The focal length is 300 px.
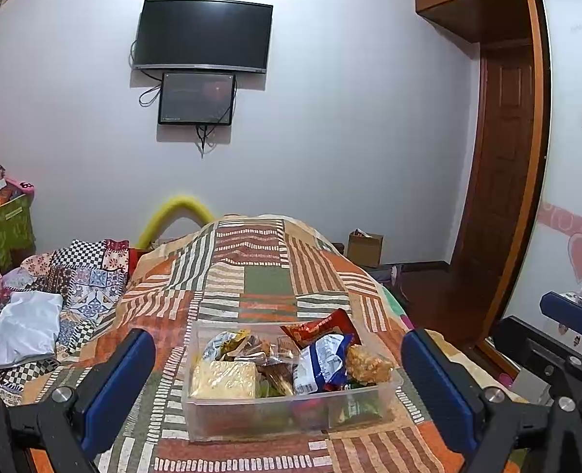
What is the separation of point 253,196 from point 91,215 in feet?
3.261

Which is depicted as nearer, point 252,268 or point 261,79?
point 252,268

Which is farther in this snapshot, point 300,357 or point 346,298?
point 346,298

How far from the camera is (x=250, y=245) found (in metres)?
0.784

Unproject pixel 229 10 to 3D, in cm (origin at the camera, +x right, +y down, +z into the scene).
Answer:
(-32.0, -123.6, 126.3)

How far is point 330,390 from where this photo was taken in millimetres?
304

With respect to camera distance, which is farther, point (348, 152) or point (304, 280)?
point (348, 152)

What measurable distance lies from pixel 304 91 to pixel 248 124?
390 mm

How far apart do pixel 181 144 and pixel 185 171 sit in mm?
152

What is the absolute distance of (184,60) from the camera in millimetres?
1298

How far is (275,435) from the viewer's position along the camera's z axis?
0.971ft

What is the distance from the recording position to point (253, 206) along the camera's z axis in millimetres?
1764

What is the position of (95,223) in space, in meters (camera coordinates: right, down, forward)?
(-1.148, -0.085, 1.487)

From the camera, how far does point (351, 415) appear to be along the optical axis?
313 millimetres

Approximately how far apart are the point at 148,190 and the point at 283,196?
31.53 inches

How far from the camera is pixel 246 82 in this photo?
1.506m

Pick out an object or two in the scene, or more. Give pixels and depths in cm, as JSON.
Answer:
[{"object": "pale yellow block", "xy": [224, 379], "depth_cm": 29.9}, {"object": "red packet", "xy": [320, 328], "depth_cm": 39.3}, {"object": "smaller screen", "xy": [197, 99], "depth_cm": 139.5}, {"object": "television", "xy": [204, 35], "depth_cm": 127.9}, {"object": "bin", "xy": [289, 424], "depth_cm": 29.5}, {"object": "orange crispy bar", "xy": [369, 363], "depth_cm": 32.5}]

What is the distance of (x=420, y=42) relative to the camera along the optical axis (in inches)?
66.87
